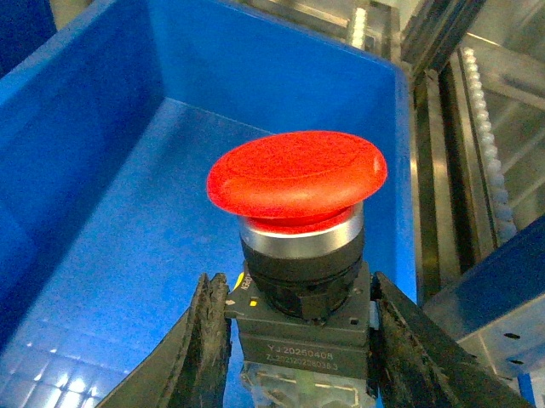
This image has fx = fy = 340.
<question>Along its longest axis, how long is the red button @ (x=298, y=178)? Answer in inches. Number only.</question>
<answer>1.5</answer>
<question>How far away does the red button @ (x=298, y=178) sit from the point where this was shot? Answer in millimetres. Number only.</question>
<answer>67</answer>
